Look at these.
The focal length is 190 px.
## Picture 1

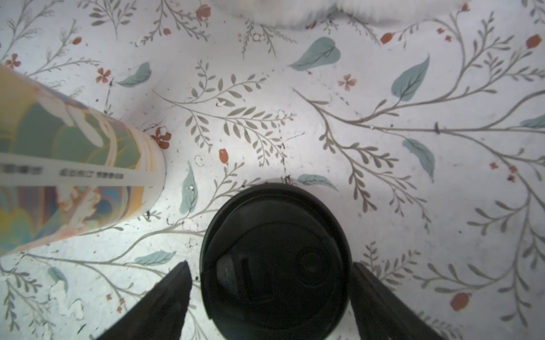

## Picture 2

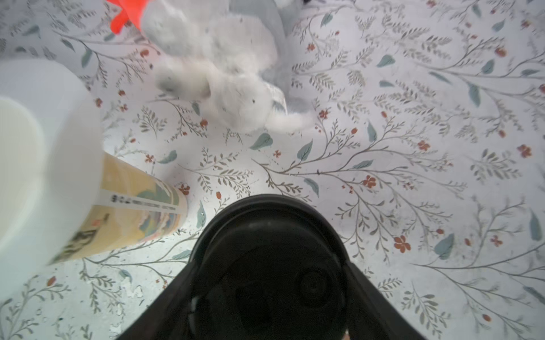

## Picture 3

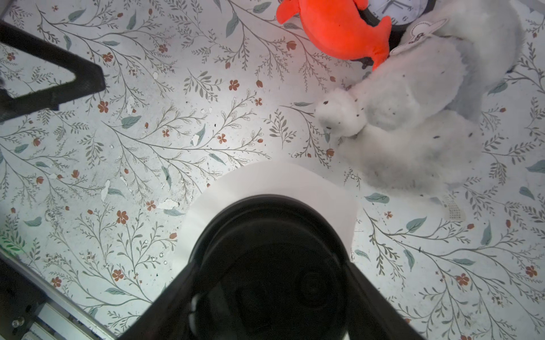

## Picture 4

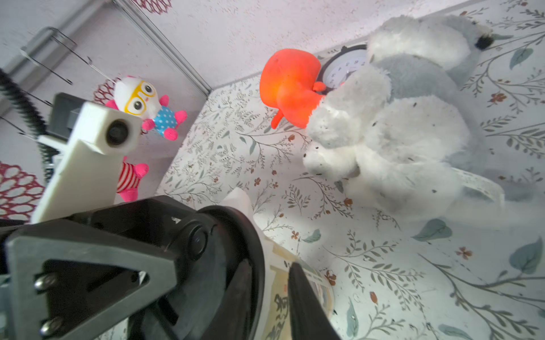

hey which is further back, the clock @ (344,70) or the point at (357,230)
the clock @ (344,70)
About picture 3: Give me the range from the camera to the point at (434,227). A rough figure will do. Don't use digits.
twenty-seven centimetres
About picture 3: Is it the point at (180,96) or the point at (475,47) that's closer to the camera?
the point at (475,47)
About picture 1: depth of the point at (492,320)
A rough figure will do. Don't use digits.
ten centimetres
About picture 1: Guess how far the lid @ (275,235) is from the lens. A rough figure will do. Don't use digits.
ten centimetres
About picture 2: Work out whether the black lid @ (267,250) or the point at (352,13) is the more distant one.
the point at (352,13)
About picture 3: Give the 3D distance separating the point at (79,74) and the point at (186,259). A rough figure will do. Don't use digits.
thirteen centimetres
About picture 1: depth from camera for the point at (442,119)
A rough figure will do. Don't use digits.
twelve centimetres
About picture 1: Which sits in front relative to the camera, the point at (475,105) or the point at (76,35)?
the point at (475,105)
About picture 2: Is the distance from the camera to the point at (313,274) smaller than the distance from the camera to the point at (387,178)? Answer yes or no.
yes
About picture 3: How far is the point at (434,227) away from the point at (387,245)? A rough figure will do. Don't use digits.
seven centimetres
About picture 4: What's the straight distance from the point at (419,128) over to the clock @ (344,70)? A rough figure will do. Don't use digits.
twenty-six centimetres
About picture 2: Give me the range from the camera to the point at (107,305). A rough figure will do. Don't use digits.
twenty-two centimetres
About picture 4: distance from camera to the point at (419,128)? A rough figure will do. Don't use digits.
fourteen centimetres
